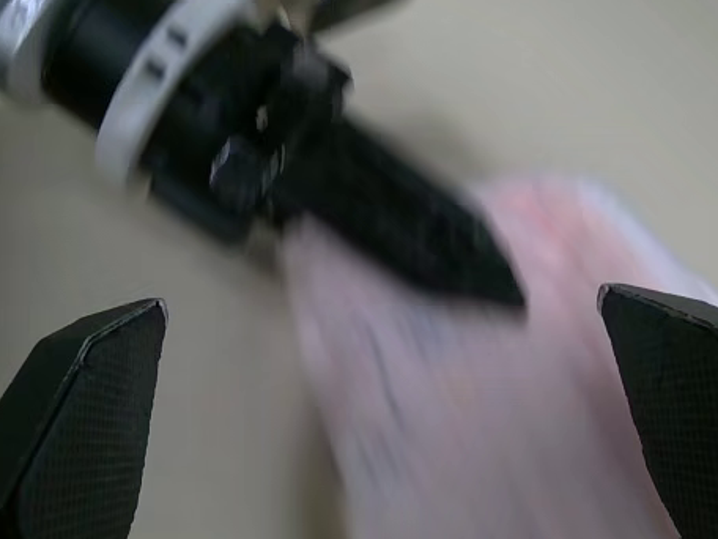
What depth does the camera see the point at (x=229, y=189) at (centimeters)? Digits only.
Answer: 16.5
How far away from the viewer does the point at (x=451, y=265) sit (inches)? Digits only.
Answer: 6.6
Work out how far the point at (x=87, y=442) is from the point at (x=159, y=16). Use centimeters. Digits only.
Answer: 13.6
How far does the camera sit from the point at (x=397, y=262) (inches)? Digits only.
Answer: 6.6
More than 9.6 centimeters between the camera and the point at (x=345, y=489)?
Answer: Yep.
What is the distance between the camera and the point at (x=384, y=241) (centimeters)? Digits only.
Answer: 16.8
